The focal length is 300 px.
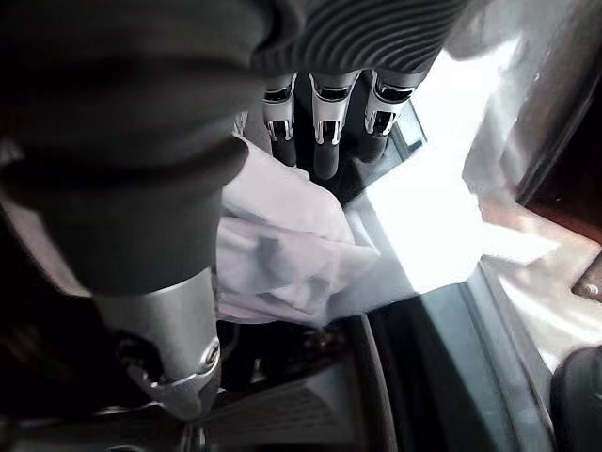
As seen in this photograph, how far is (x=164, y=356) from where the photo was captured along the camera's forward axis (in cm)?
7.5

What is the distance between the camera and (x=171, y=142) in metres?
0.050

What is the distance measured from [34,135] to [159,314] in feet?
0.134

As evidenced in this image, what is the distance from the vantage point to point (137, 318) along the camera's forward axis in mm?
68

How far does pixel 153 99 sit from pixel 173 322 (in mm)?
49

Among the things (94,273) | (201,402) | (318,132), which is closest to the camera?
(94,273)

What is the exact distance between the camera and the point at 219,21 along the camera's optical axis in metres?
0.045

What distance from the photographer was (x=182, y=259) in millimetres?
65

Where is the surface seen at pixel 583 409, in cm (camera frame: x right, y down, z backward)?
(13.2, 7.5, -12.9)

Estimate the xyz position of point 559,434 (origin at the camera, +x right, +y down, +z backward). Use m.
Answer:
(0.122, 0.087, -0.130)

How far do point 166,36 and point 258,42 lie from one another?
19 mm

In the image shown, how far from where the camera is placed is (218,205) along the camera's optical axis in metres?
0.067

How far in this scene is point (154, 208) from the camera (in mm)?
55

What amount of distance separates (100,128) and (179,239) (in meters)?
0.024

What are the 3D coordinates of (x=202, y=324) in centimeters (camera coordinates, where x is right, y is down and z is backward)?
(-2.2, 2.2, -7.7)

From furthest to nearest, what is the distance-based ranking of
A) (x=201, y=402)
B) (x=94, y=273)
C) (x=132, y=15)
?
(x=201, y=402) > (x=94, y=273) > (x=132, y=15)

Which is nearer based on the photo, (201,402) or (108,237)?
(108,237)

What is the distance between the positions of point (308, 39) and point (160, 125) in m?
0.041

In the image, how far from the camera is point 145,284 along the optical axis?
2.51 inches

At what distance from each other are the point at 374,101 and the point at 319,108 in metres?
0.027

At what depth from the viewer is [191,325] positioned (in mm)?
74

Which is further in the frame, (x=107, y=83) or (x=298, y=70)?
(x=298, y=70)

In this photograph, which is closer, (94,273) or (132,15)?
(132,15)
